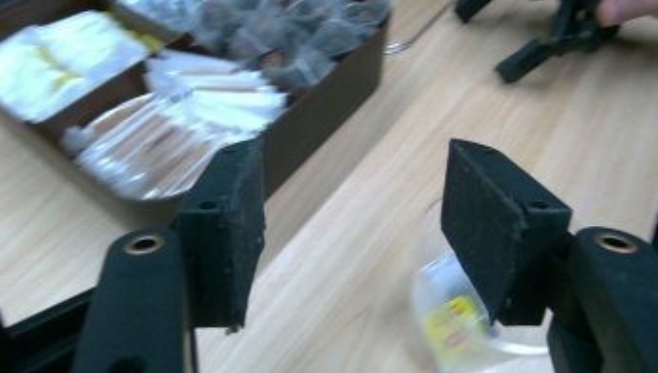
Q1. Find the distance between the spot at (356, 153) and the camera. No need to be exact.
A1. around 31 cm

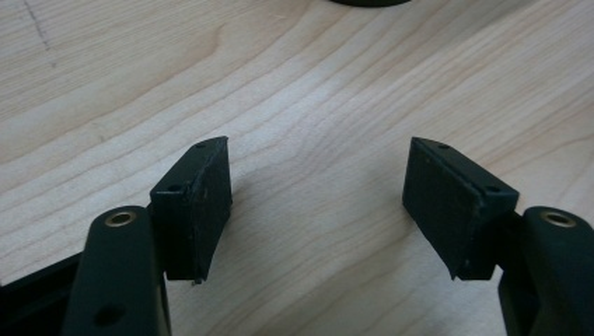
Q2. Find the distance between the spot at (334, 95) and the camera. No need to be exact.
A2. around 13 cm

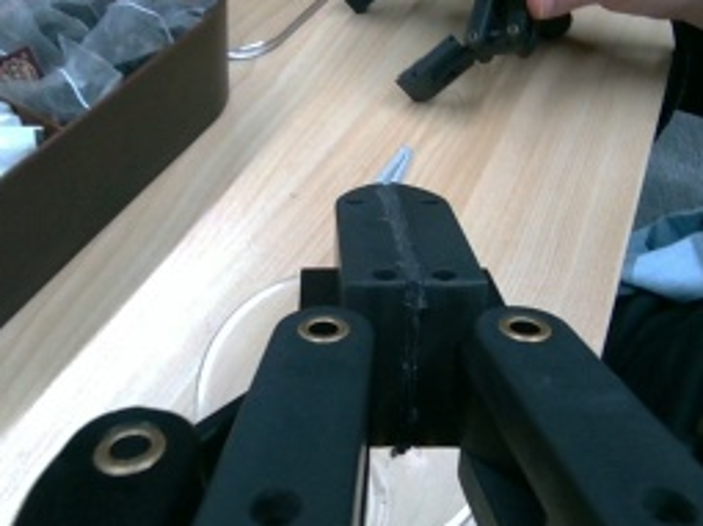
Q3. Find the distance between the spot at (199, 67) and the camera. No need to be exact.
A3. around 28 cm

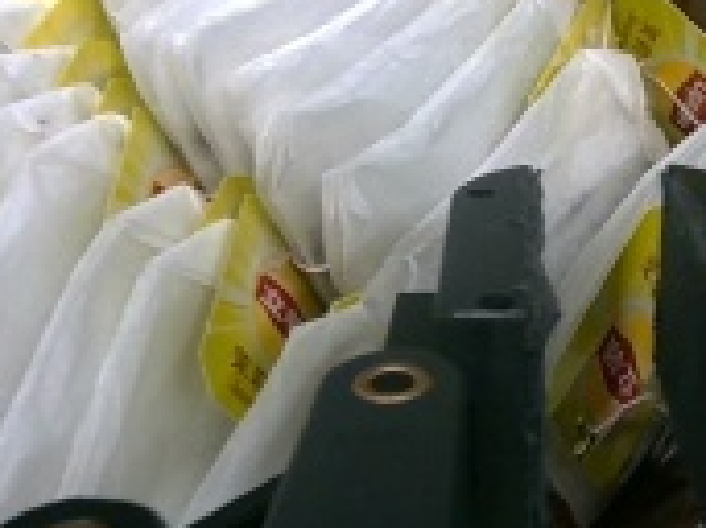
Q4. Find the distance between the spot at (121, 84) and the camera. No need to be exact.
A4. around 13 cm

